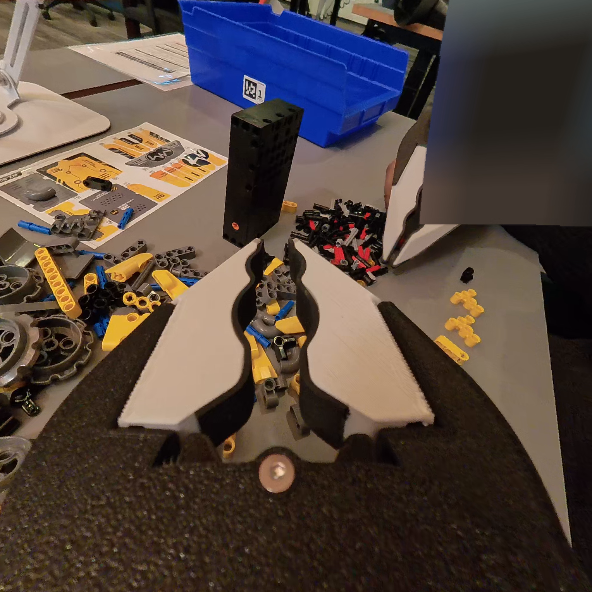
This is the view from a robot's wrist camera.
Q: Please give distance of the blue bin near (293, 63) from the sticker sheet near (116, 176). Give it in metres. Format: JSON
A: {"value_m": 0.25}
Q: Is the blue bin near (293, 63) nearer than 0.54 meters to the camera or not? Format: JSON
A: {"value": true}
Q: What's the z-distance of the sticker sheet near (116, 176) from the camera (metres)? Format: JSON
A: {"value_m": 0.29}
